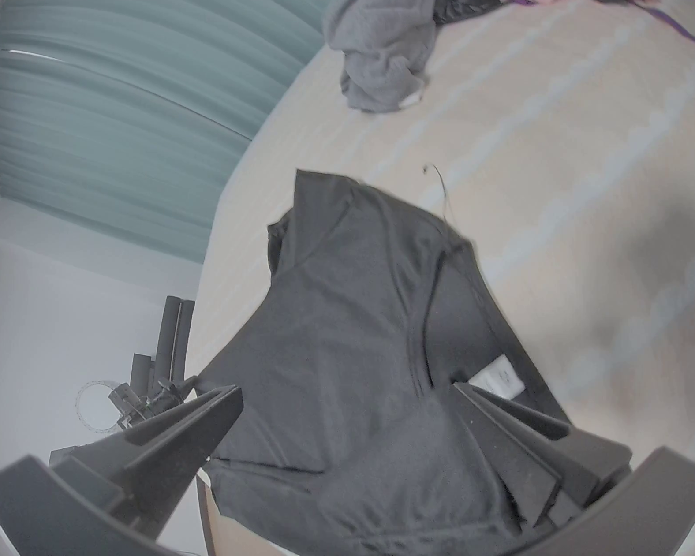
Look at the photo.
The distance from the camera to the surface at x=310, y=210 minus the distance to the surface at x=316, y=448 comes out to 79 millimetres.
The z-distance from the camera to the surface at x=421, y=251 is 161 millimetres.
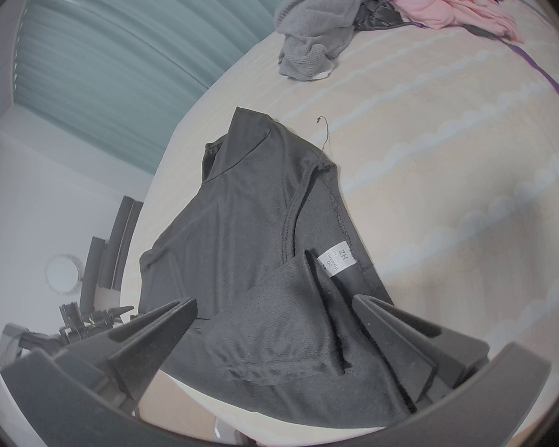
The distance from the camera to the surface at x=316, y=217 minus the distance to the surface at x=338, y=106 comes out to -25 millimetres.
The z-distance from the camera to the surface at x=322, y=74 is 212 millimetres.
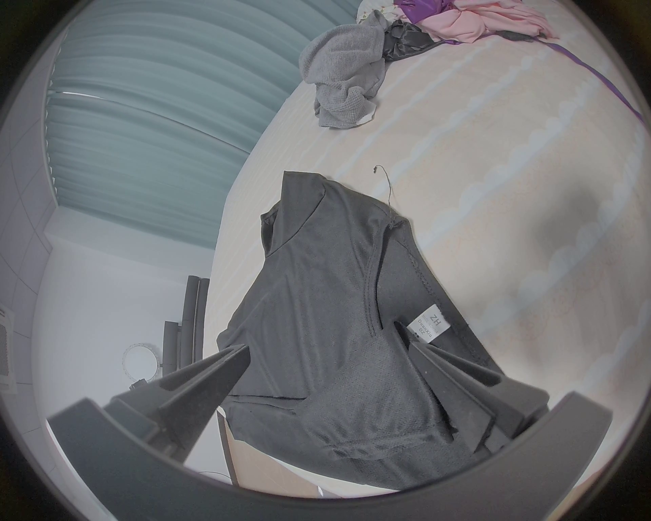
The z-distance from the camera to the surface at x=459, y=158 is 117 millimetres.
